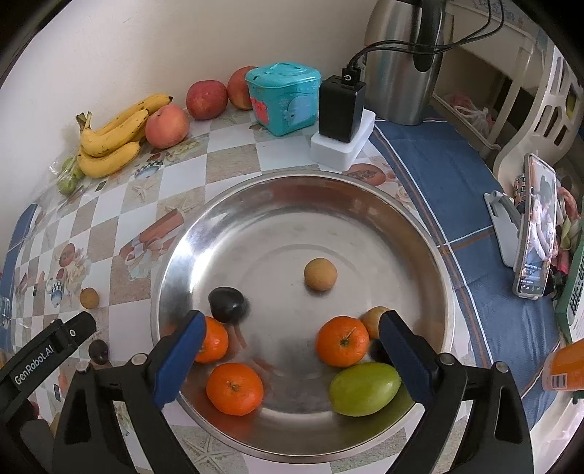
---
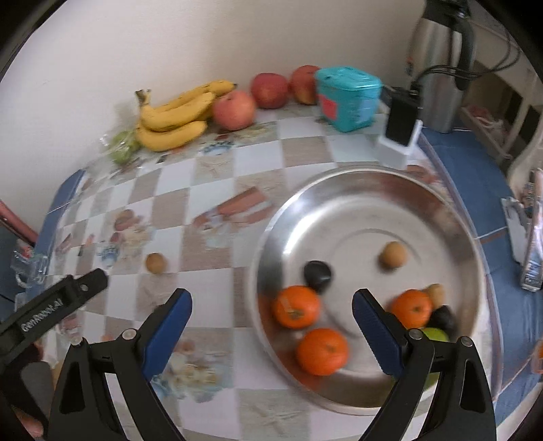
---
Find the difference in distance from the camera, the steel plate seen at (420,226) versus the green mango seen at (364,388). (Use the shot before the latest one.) 1.9 in.
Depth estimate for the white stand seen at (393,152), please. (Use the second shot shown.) 8.6 in.
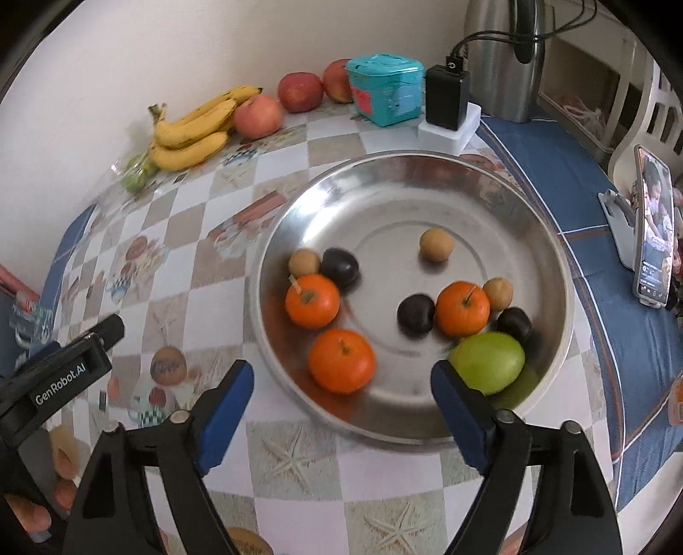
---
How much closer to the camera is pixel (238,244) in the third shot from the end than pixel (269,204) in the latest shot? 2.0 in.
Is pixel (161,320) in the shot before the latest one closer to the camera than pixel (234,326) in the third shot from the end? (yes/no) Yes.
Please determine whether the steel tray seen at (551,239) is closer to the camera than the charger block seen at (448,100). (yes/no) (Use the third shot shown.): Yes.
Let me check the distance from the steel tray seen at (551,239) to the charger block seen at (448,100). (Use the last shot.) 6.4 in.
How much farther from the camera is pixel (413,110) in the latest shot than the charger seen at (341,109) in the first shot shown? 3.4 in.
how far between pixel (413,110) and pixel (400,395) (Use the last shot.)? 12.9 in.
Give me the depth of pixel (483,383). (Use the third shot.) 5.0 in.
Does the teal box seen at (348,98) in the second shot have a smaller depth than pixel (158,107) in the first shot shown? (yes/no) Yes.
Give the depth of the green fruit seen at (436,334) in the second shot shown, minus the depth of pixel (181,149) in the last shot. -8.0 in.
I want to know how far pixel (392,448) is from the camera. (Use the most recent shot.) 4.7 in.
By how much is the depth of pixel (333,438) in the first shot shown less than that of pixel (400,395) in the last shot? 1.8 in.
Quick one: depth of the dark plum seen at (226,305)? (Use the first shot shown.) 6.3 in.
